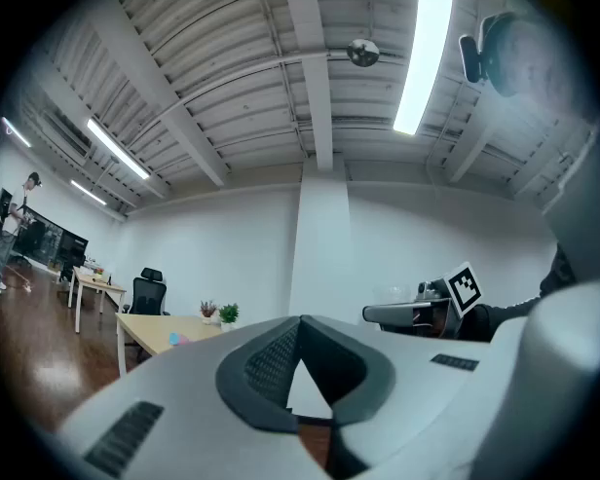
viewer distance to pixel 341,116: 75.1 in
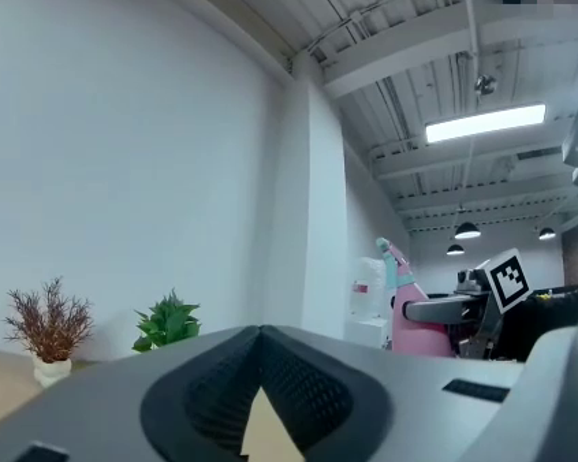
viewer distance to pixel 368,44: 73.0 in
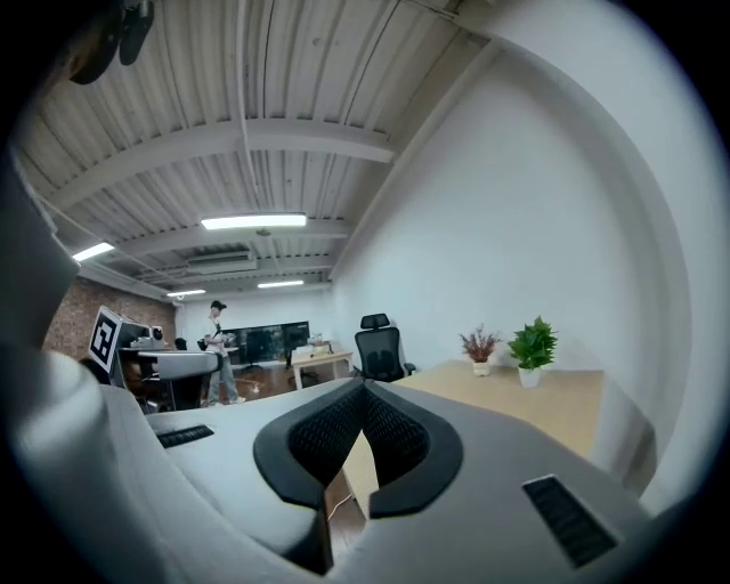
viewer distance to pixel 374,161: 101.5 in
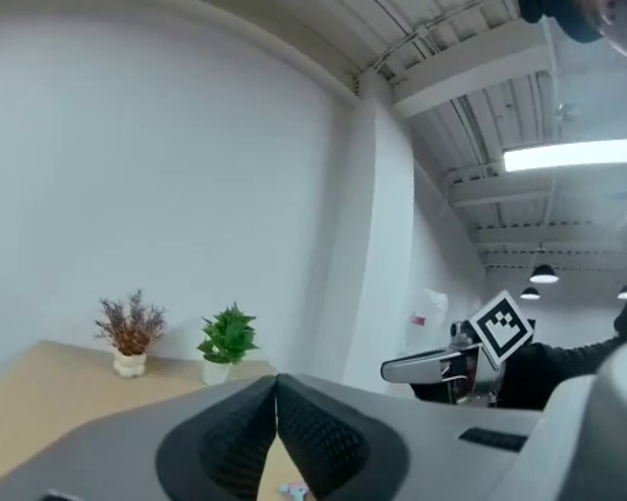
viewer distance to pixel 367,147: 66.4 in
